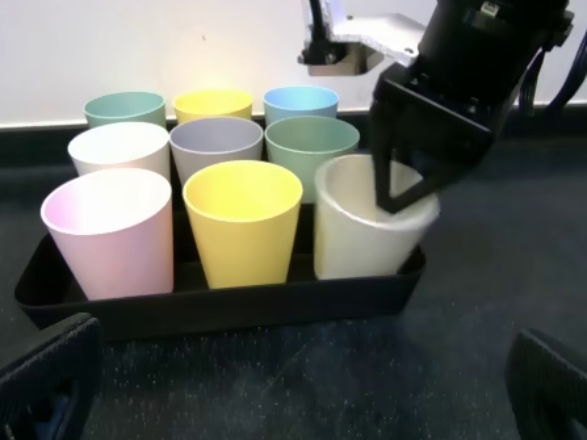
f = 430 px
Question: The yellow cup at (243, 223) is how far from the camera? (Unit: centimetres)
Answer: 24.1

